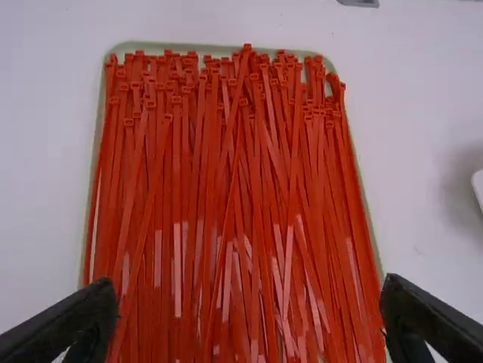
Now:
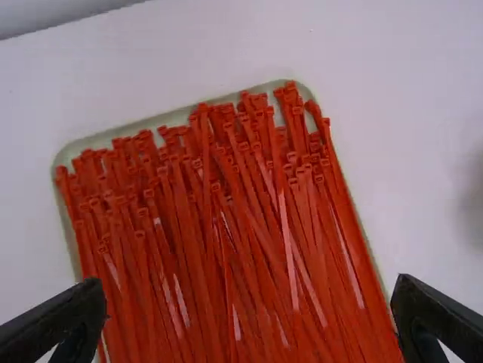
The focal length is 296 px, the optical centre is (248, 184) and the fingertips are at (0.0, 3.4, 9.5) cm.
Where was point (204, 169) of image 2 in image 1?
[236, 89]
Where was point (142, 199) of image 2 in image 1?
[178, 93]
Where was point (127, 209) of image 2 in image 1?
[163, 96]
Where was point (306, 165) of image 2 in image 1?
[321, 111]
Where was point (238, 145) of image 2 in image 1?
[269, 79]
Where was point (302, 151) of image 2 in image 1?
[319, 102]
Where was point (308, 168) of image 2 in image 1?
[322, 113]
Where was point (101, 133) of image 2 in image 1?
[156, 43]
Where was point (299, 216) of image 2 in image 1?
[308, 146]
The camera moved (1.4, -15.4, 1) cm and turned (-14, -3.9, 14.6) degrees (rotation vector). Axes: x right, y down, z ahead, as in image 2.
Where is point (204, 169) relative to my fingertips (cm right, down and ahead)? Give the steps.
Match in image 1: (236, 89)
Lens distortion: small
Corrected for the turn = (236, 89) rotated by (14, 3.9, -14.6) degrees = (220, 6)
Shift in y = 6 - 169 = -163 px
Pixels from centre = 6 - 184 = -178 px
Depth = (focal length * move down - pixels from centre * move ahead) / shift = (296 * (-15.4) - (-178) * 1) / (-163) = (-4558.4 - (-178)) / (-163) = -4380.4 / (-163) = 26.9 cm
Right of the camera = (x - centre x) * depth / focal length = (204 - 248) * 26.9 / 296 = -4.0 cm
Down from the camera = (y - centre y) * depth / focal length = (169 - 184) * 26.9 / 296 = -1.4 cm
Offset = (right, down, depth) - fingertips = (-4.0, -1.4, 26.9) - (0.0, 3.4, 9.5) = (-4.0, -4.8, 17.4) cm
Is that point where the fingertips would close? no
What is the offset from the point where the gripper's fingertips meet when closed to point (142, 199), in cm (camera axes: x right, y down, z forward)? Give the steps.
Match in image 1: (178, 93)
Lens distortion: small
Corrected for the turn = (178, 93) rotated by (14, 3.9, -14.6) degrees = (161, 30)
Shift in y = 30 - 199 = -169 px
Pixels from centre = 30 - 184 = -154 px
Depth = (focal length * move down - pixels from centre * move ahead) / shift = (296 * (-15.4) - (-154) * 1) / (-169) = (-4558.4 - (-154)) / (-169) = -4404.4 / (-169) = 26.1 cm
Right of the camera = (x - centre x) * depth / focal length = (142 - 248) * 26.1 / 296 = -9.3 cm
Down from the camera = (y - centre y) * depth / focal length = (199 - 184) * 26.1 / 296 = 1.3 cm
Offset = (right, down, depth) - fingertips = (-9.3, 1.3, 26.1) - (0.0, 3.4, 9.5) = (-9.3, -2.1, 16.6) cm
Is that point where the fingertips would close? no
